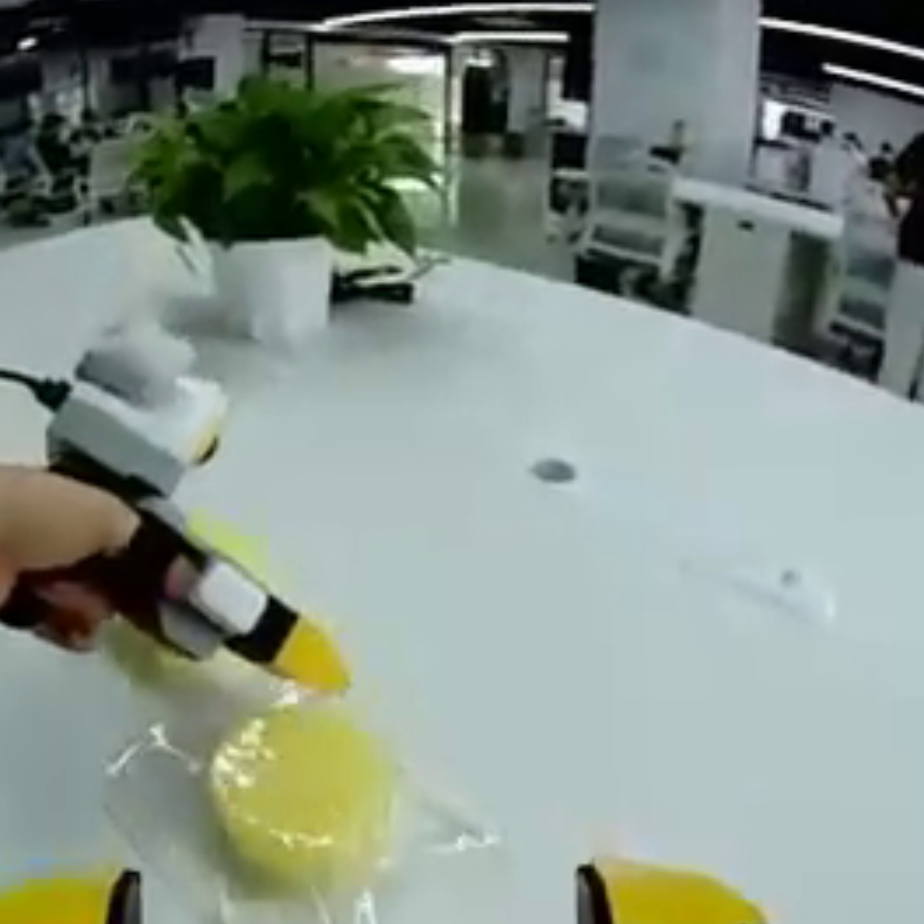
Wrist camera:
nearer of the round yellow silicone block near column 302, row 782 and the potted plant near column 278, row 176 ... The round yellow silicone block
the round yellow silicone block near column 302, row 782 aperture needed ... 7.6 cm
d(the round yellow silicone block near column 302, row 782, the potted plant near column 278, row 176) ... 67.4 cm
